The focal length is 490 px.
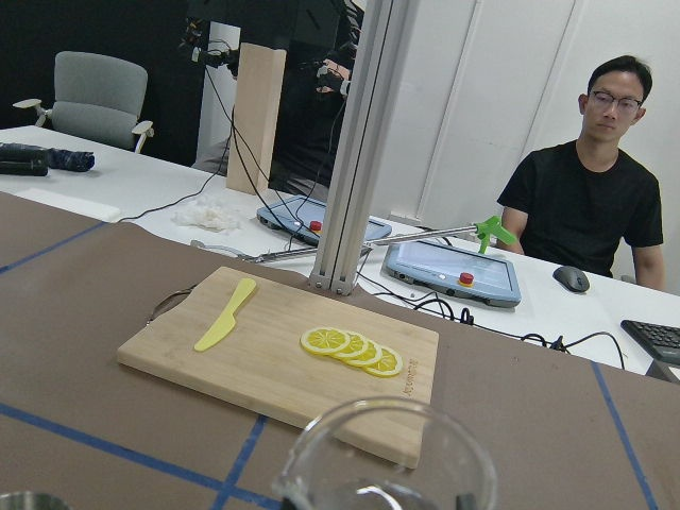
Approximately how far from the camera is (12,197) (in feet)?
2.750

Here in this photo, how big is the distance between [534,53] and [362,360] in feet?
7.178

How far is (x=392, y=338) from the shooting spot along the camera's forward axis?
2.093 ft

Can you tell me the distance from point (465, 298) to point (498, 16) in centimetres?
174.3

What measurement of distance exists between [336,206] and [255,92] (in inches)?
29.35

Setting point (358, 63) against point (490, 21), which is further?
point (490, 21)

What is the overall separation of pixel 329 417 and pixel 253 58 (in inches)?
41.35

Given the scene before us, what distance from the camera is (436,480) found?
1.511 feet

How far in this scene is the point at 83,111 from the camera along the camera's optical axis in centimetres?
242.6

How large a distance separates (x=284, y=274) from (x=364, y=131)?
25.3 cm

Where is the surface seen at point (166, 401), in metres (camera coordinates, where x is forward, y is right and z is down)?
(0.486, -0.173, 0.146)

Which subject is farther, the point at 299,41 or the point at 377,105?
the point at 299,41

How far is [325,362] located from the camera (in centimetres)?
56.4

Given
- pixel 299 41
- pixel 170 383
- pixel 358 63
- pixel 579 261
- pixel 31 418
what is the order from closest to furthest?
pixel 31 418 < pixel 170 383 < pixel 358 63 < pixel 299 41 < pixel 579 261

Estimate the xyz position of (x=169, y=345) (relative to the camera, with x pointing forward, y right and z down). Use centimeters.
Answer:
(53.7, -18.8, 10.1)

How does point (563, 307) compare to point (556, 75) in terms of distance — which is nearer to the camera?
point (563, 307)

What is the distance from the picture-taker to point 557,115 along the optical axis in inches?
92.54

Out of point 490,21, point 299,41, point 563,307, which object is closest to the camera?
point 563,307

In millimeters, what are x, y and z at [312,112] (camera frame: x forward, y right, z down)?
(1566, -90, -450)

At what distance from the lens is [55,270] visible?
0.661 metres

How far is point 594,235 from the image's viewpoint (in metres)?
1.653

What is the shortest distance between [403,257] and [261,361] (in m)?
0.631

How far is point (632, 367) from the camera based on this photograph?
36.58 inches
